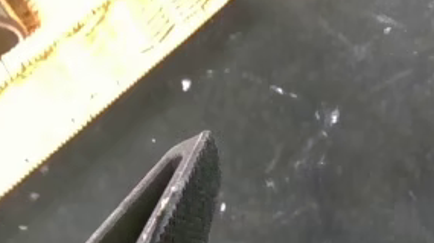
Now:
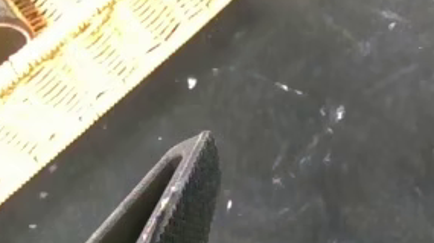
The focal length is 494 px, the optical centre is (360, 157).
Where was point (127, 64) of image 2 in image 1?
[121, 65]
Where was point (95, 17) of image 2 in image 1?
[89, 17]
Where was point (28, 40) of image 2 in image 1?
[20, 39]
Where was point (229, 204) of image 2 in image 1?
[222, 207]
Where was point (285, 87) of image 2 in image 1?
[280, 90]
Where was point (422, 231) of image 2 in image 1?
[416, 235]
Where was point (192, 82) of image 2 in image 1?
[186, 84]
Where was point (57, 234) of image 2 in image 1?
[47, 236]
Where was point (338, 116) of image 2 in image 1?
[333, 119]
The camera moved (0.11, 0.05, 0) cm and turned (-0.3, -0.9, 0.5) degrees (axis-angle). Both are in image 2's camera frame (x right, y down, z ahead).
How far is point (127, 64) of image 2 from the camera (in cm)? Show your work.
In image 1: (121, 65)
Lens distortion: small
Without the rotation = (121, 65) rotated by (0.3, 0.9, -0.5) degrees = (129, 65)
Disparity in x = 129 - 127 = 2 px, too small to triangulate
Estimated depth: about 27.6 cm
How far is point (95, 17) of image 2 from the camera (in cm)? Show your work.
In image 1: (89, 17)
Lens distortion: small
Without the rotation = (89, 17) rotated by (0.3, 0.9, -0.5) degrees = (97, 18)
Disparity in x = 97 - 95 = 2 px, too small to triangulate
Estimated depth: about 23.7 cm
